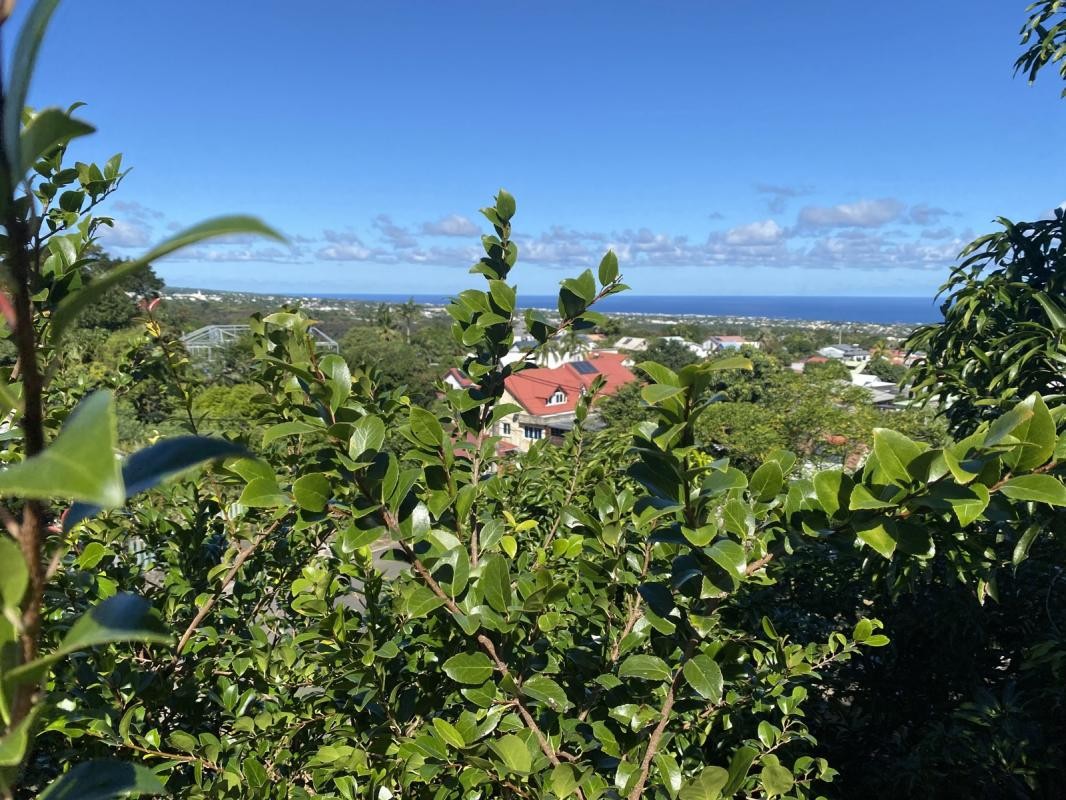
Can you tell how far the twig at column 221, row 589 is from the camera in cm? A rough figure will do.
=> 115cm
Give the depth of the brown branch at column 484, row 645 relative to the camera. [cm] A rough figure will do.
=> 105cm
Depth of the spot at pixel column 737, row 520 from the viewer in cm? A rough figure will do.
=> 101cm
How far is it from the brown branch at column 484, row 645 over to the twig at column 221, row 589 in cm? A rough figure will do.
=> 42cm
